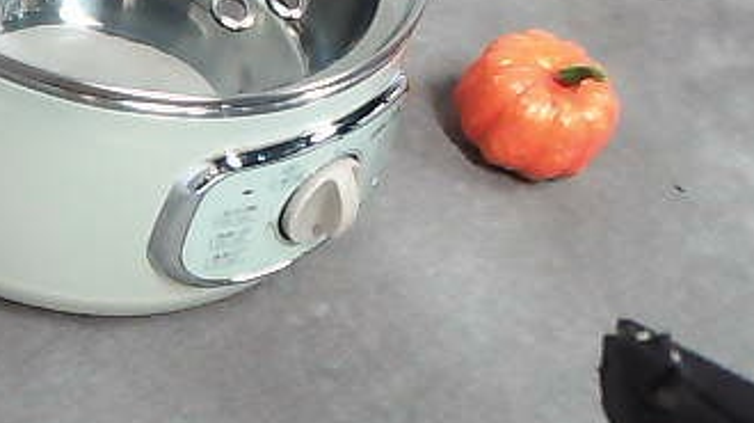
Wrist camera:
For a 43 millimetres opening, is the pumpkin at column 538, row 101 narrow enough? No
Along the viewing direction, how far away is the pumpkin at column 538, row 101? Around 20.5 inches
